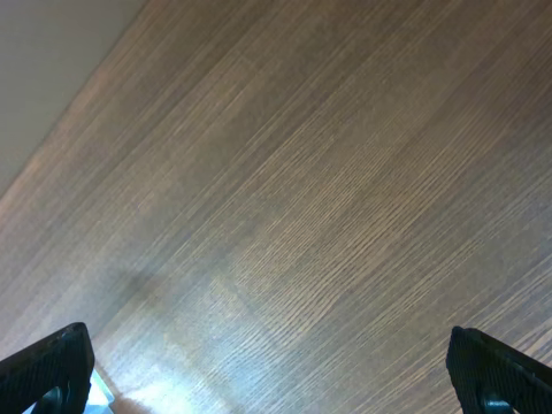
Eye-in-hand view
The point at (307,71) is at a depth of 36.7 centimeters.
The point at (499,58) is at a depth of 31.0 centimeters.
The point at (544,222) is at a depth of 28.4 centimeters.
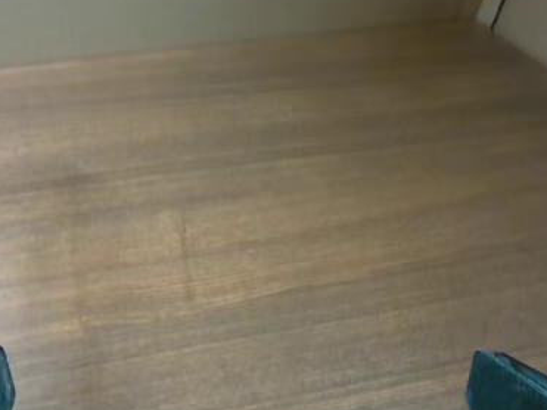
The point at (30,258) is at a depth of 34.9 centimeters.
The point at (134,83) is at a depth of 53.8 centimeters.
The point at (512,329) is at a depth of 32.8 centimeters.
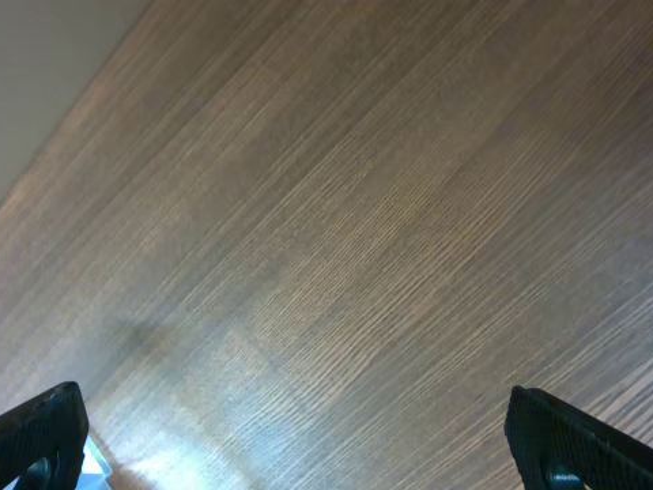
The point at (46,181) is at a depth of 45.1 centimeters.
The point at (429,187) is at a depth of 33.7 centimeters.
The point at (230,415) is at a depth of 35.8 centimeters.
